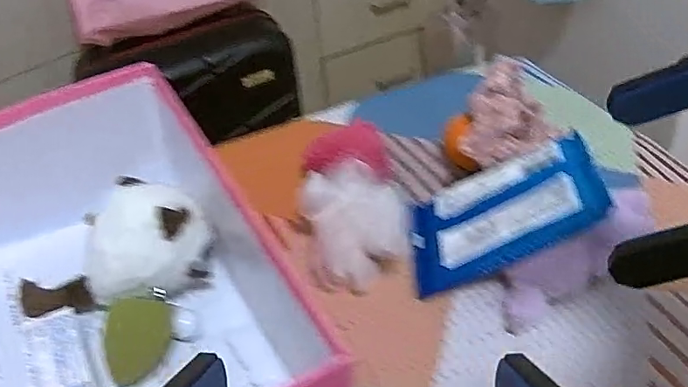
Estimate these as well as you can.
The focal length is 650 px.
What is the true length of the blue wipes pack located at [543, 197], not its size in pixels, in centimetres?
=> 12.9 centimetres.
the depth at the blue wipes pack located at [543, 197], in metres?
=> 0.379 metres.
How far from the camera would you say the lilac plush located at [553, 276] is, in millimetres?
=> 372 millimetres.
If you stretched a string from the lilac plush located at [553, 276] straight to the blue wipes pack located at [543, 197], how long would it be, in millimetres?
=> 47 millimetres.
